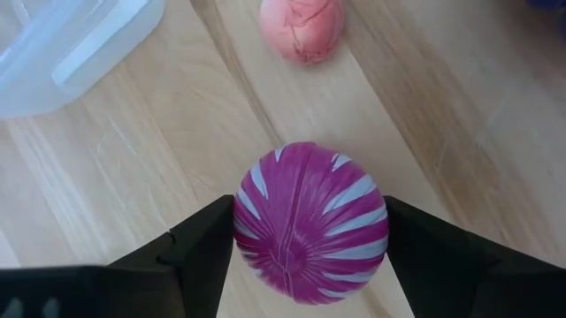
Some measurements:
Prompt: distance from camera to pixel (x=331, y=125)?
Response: 12 centimeters

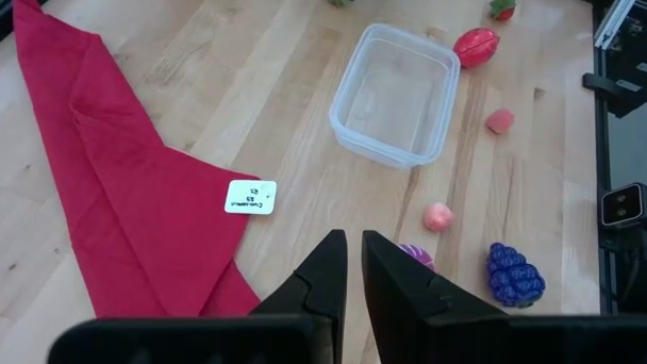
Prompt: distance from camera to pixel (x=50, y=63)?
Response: 37 centimeters

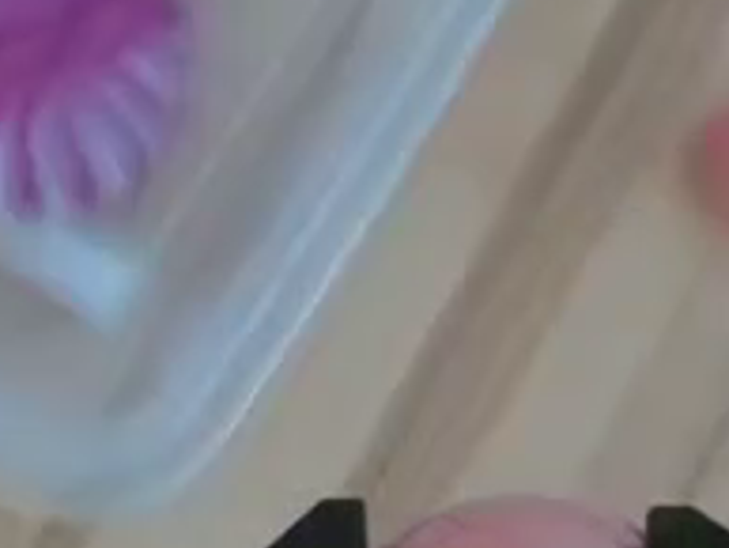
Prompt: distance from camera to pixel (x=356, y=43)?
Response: 25 centimeters

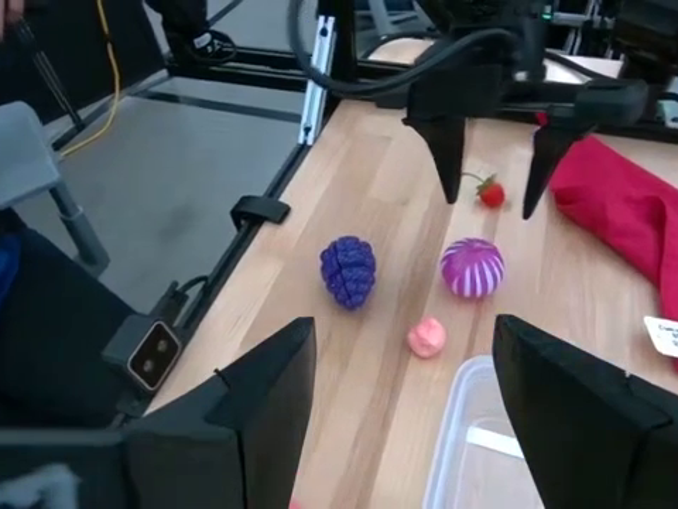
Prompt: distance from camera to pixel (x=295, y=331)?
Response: 9 centimeters

